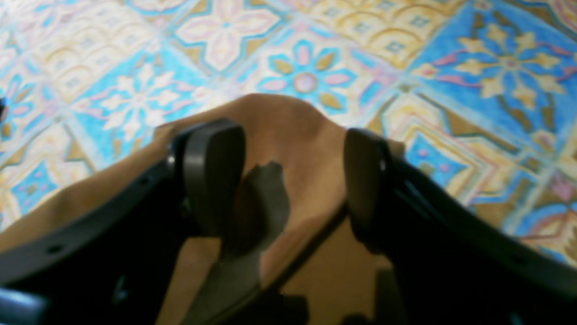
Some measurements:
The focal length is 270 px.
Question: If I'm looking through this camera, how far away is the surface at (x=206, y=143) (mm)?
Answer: Roughly 83 mm.

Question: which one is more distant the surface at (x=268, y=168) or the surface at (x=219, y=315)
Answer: The surface at (x=268, y=168) sits farther back.

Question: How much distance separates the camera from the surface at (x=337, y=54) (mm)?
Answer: Maybe 178 mm.

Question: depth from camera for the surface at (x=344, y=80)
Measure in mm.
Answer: Maybe 170 mm.

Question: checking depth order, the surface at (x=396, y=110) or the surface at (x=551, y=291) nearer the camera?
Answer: Going with the surface at (x=551, y=291).

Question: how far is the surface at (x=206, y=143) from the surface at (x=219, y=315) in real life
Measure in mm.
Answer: I get 73 mm.

